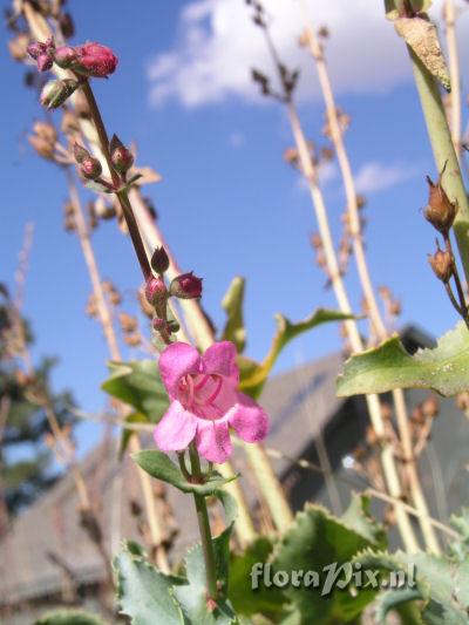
From one end to the other, the brown seed capsule at pixel (440, 208) is roughly 14 mm.
The width of the dried stem at pixel (364, 270) is 5 mm.
A gripper closing on the brown seed capsule at pixel (440, 208) needs an opening of about 7 mm.
The brown seed capsule at pixel (440, 208) appears at a camera distance of 284 mm.
Between the dried stem at pixel (364, 270) and the pink flower at pixel (206, 402), the object deeper in the scene is the dried stem.
